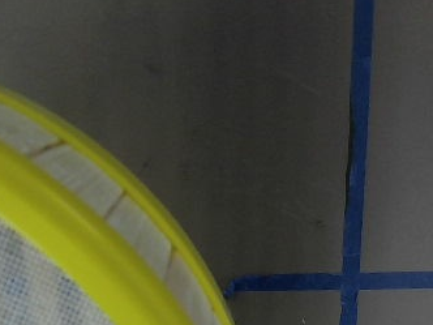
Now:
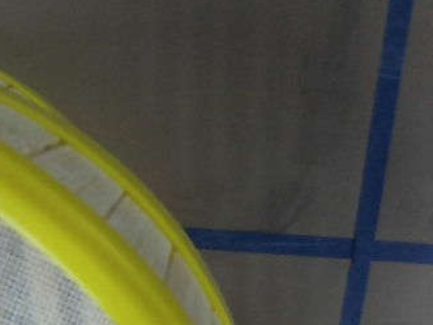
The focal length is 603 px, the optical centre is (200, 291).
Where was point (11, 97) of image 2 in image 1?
moved
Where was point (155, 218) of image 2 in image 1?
moved
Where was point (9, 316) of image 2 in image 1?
moved
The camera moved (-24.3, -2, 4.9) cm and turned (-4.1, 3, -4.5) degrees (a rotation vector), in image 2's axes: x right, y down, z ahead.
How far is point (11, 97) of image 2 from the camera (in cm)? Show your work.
Same point in image 1: it moved, so can't triangulate
Depth by eye ≈ 13.0 cm
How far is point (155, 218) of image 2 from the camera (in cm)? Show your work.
Same point in image 1: it moved, so can't triangulate
Depth by eye ≈ 13.7 cm
